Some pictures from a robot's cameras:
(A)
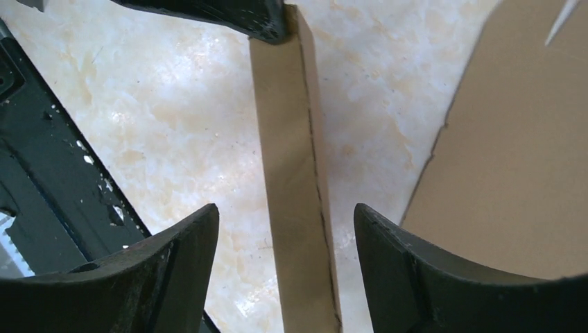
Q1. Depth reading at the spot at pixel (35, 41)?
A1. 297 millimetres

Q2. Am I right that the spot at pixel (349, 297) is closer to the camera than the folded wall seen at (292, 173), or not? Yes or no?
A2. No

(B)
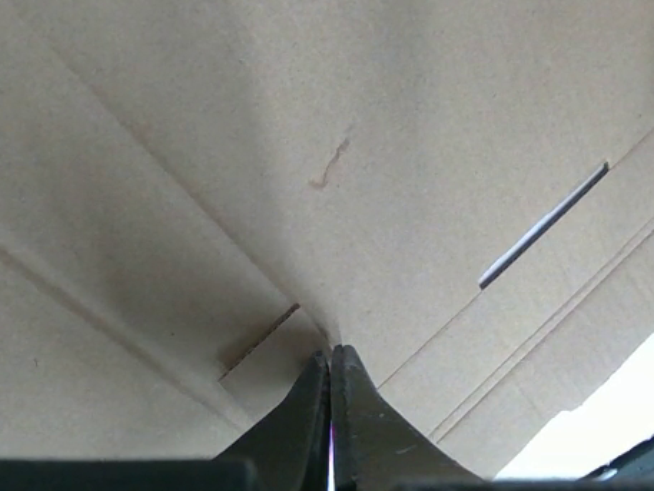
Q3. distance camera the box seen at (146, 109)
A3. 110 millimetres

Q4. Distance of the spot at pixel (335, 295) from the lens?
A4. 147 millimetres

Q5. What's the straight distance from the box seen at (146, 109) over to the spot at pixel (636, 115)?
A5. 131 millimetres

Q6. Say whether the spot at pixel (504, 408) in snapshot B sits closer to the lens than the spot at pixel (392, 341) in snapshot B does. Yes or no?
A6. No

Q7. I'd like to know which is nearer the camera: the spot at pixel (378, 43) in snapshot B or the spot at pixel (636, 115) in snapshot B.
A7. The spot at pixel (378, 43) in snapshot B

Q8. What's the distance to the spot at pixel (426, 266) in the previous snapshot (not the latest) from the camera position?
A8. 76 millimetres

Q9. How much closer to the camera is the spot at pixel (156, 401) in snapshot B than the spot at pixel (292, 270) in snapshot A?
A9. 25 millimetres

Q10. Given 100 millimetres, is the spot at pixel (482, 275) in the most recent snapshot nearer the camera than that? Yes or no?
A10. No

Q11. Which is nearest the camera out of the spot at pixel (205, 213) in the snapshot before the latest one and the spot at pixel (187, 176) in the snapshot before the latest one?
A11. The spot at pixel (205, 213) in the snapshot before the latest one

